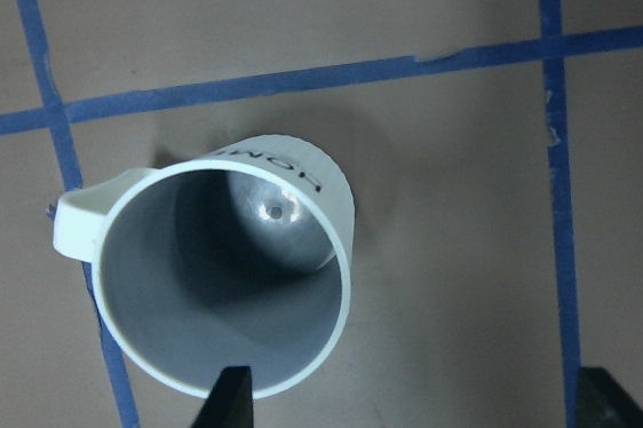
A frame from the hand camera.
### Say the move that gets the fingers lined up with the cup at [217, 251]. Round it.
Left: 0.09 meters, then up: 0.02 meters.

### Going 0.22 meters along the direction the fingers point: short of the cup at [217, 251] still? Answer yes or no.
No.

